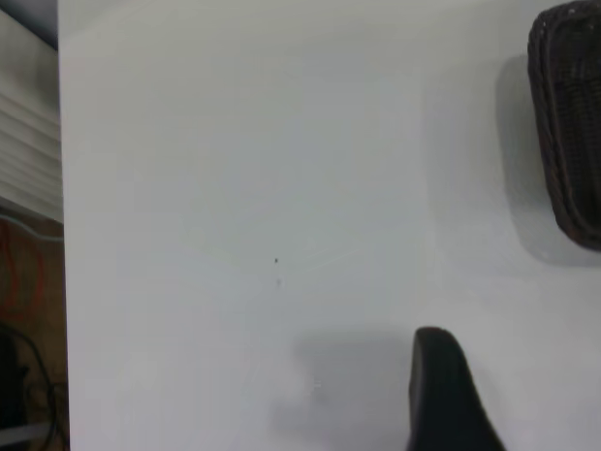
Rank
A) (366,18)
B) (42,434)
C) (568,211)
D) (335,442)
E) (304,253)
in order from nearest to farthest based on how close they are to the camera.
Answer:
(568,211), (335,442), (304,253), (366,18), (42,434)

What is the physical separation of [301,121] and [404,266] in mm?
176

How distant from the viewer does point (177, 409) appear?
55.2 cm

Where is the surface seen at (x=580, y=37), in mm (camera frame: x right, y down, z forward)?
(243, -163, 519)

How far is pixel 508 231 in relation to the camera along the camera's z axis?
536 millimetres

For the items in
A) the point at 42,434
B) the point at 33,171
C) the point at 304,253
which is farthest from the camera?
the point at 42,434

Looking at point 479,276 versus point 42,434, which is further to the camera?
point 42,434

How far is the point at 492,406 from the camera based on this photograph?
507 millimetres

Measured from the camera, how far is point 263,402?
54.0 cm

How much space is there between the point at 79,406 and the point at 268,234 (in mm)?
243

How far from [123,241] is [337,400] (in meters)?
0.261

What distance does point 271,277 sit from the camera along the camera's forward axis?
56.4cm

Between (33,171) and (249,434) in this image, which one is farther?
(33,171)

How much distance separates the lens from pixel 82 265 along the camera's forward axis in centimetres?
59.9

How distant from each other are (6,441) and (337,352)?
1.178m

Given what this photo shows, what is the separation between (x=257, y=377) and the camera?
0.546 metres

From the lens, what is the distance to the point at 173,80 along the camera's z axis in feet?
2.050

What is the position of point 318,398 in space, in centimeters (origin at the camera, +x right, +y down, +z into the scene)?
(1.6, 15.6, 53.3)

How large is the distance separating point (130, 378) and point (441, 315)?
0.974 feet

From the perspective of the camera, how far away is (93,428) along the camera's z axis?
56.3 cm

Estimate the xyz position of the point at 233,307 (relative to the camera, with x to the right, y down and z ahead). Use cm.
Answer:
(-6.4, 7.9, 56.4)

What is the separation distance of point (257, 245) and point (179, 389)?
152mm

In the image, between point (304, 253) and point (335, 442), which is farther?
point (304, 253)
